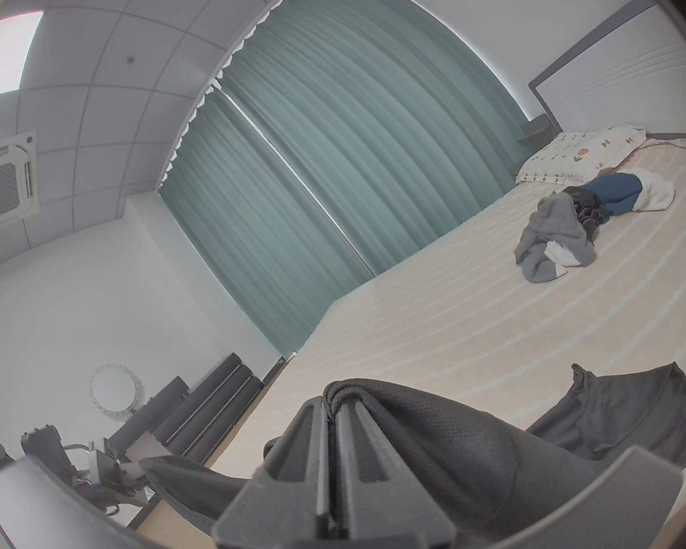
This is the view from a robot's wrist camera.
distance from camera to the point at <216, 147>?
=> 1836 millimetres
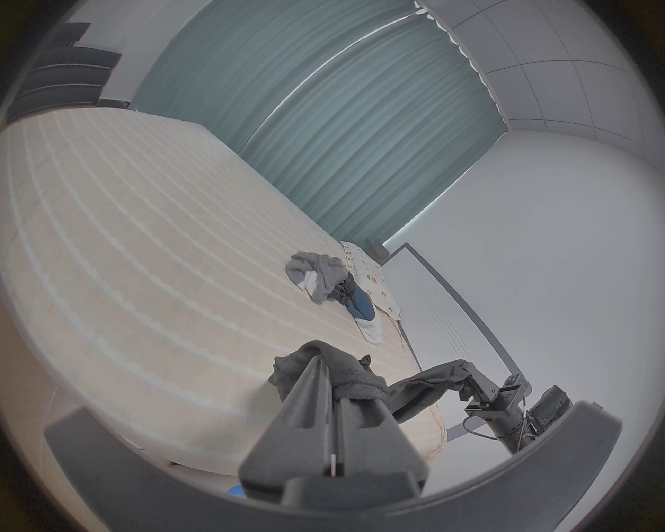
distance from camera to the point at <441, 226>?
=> 1441 millimetres
